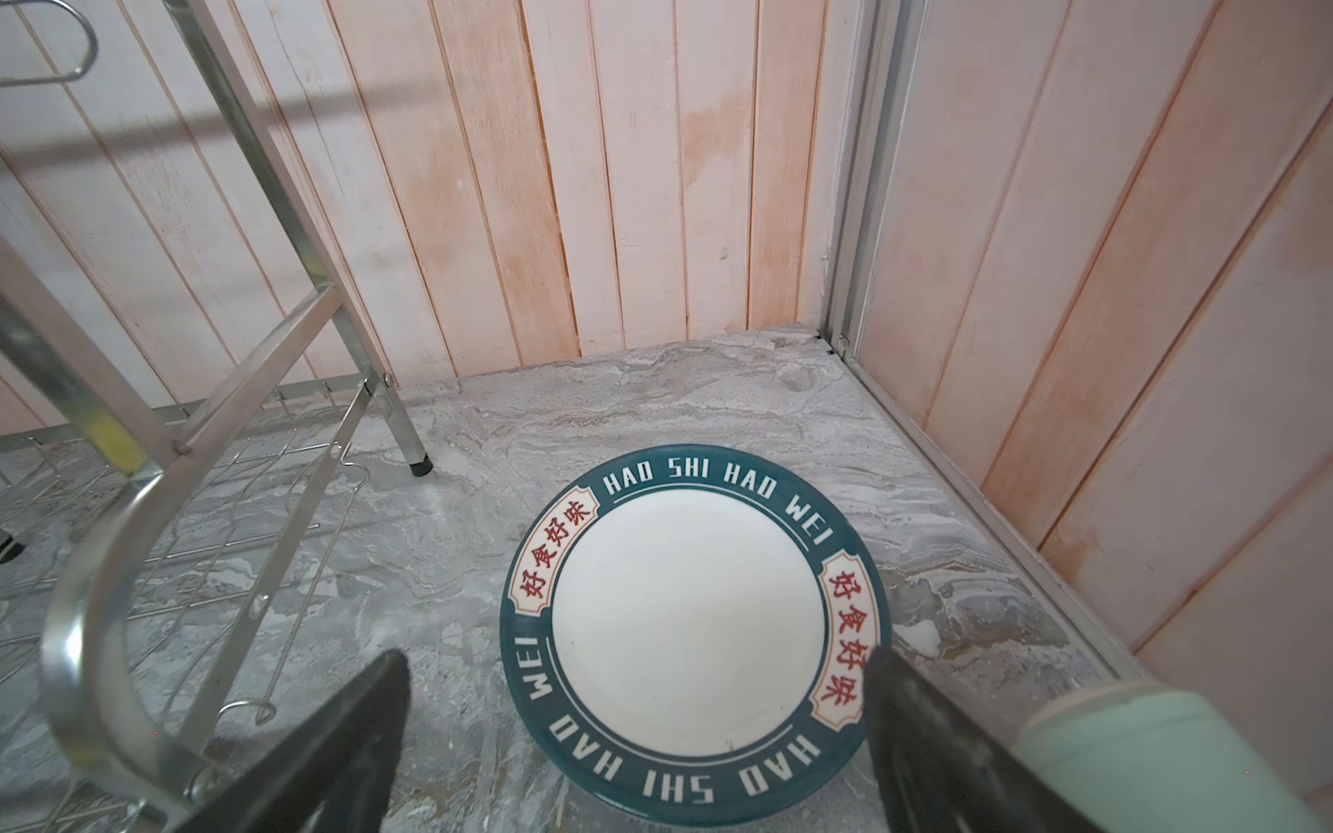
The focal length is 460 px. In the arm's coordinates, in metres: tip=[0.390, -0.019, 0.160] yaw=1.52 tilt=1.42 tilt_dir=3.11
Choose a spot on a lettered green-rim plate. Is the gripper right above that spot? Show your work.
Lettered green-rim plate: at (693, 620)
Spot straight below the gripper: below the image
Gap right in the image ≈ 0.018 m
Gap up in the image ≈ 0.098 m
Image right, in the arm's axes = (cos(yaw), sin(yaw)) = (cos(1.52), sin(1.52)) = (0.051, 0.999)
Image up, in the arm's axes = (-sin(yaw), cos(yaw)) = (-0.999, 0.051)
Move = gap right × image right + gap up × image up = 0.018 × (0.051, 0.999) + 0.098 × (-0.999, 0.051) = (-0.097, 0.023) m
New position = tip + move = (0.390, -0.019) + (-0.097, 0.023) = (0.293, 0.004) m
Length of the move = √((-0.097)² + 0.023²) = 0.100 m
Lined up (within 0.02 m)? 0.100 ≥ 0.02, so no
